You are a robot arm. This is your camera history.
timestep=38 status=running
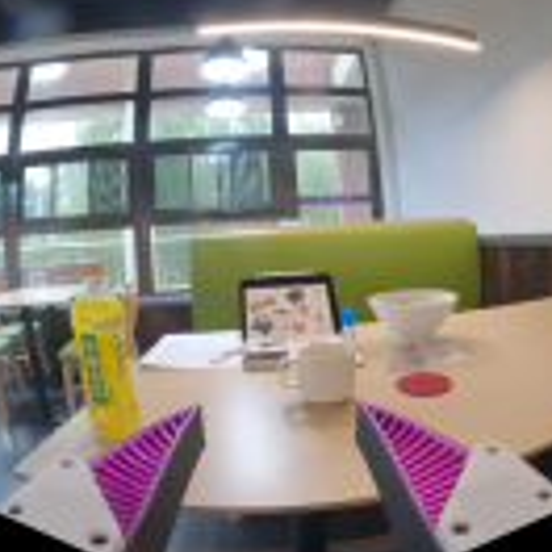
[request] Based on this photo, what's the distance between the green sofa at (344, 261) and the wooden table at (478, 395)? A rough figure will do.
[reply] Estimated: 4 feet.
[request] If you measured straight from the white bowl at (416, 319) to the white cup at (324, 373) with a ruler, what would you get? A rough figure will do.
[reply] Roughly 1 foot in a straight line.
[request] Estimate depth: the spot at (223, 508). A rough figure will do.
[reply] Estimated at 1 foot.
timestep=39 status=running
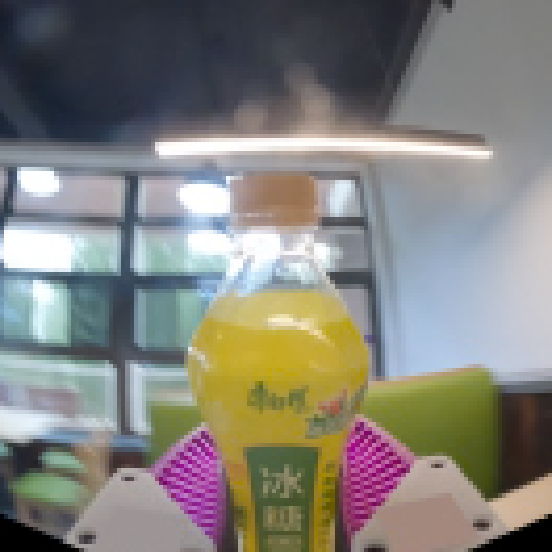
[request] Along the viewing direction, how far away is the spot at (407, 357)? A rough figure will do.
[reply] Depth: 10 feet.
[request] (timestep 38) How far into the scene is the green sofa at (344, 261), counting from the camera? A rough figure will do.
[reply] Maybe 5 feet.
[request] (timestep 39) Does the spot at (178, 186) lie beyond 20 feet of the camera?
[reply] no
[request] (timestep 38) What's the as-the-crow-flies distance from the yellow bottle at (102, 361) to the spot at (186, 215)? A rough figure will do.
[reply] Roughly 10 feet.
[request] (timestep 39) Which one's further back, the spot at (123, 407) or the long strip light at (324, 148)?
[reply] The spot at (123, 407), by depth.
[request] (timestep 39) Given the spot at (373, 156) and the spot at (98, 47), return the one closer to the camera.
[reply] Going with the spot at (98, 47).
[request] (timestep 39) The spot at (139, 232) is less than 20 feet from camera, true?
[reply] yes
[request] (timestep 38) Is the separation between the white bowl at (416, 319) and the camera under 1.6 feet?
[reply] no
